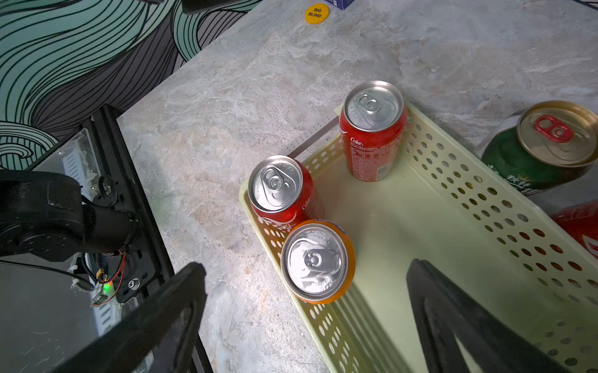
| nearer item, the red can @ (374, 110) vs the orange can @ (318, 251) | The orange can. |
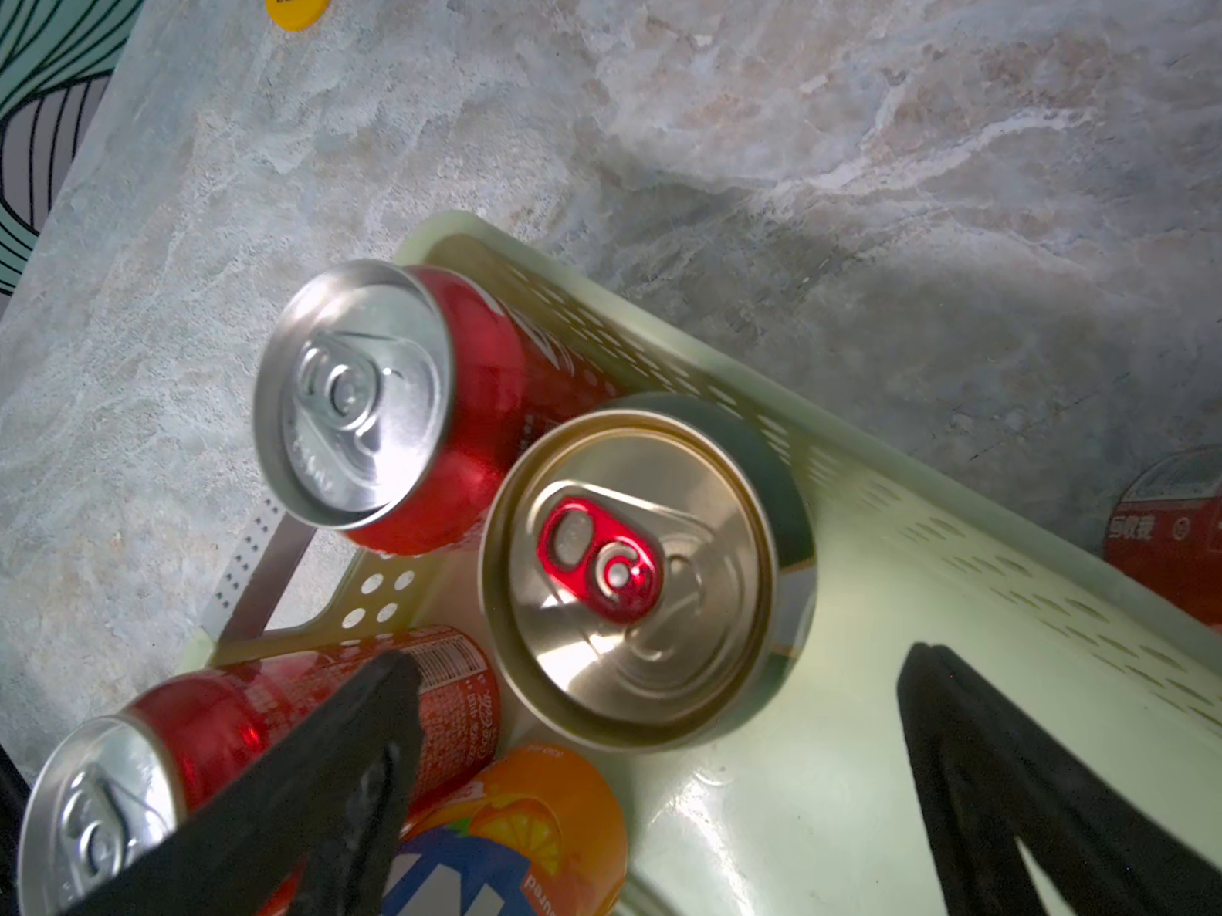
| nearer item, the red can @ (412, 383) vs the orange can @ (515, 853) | The red can. |
